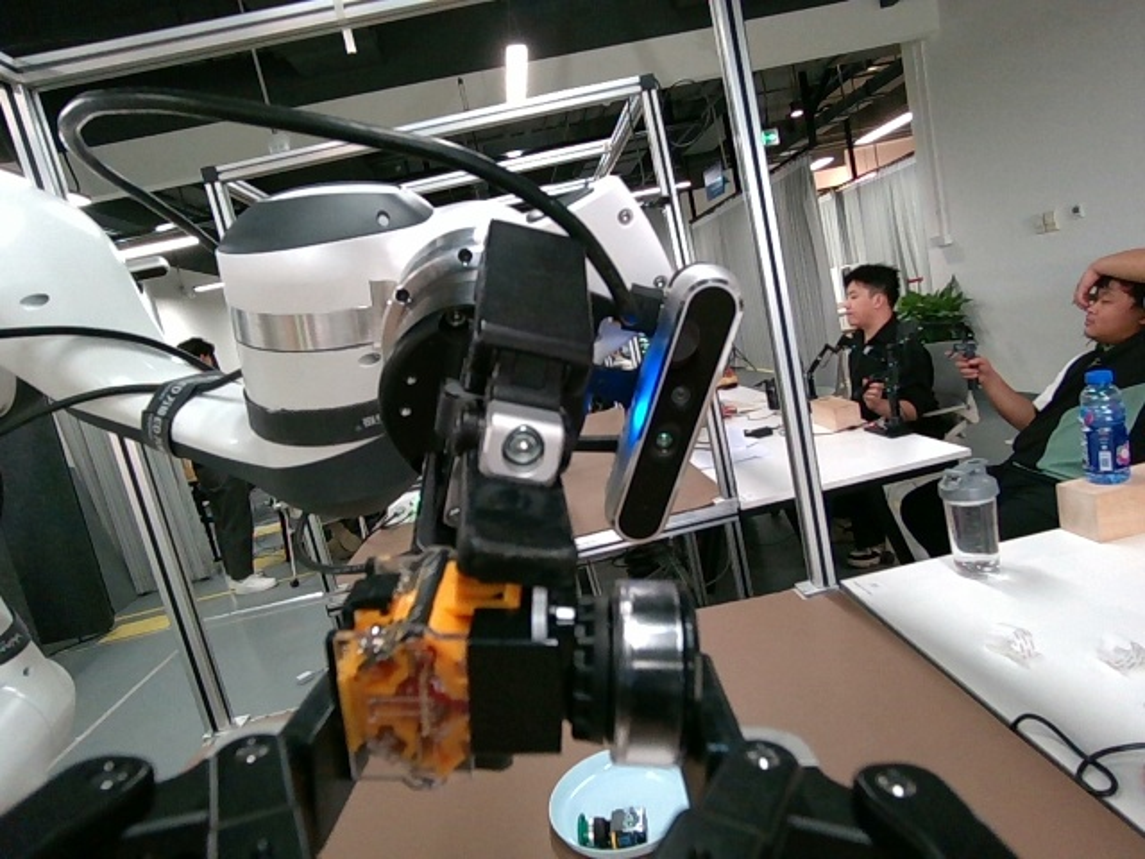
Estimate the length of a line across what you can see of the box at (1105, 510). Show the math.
True size ≈ 10.0 cm
Edge pixels: (1100, 485), (1112, 539)
Size in pixels = √((1112 − 1100)² + (539 − 485)²) = 55 px
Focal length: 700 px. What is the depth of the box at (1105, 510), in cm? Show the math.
Depth = focal length × true size / size in pixels = 700 × 10.0 / 55 = 127.3 cm
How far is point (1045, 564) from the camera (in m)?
1.213
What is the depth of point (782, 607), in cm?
126.8
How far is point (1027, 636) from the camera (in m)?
1.014
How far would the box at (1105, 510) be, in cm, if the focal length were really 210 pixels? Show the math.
Depth = focal length × true size / size in pixels = 210 × 10.0 / 55 = 38.2 cm
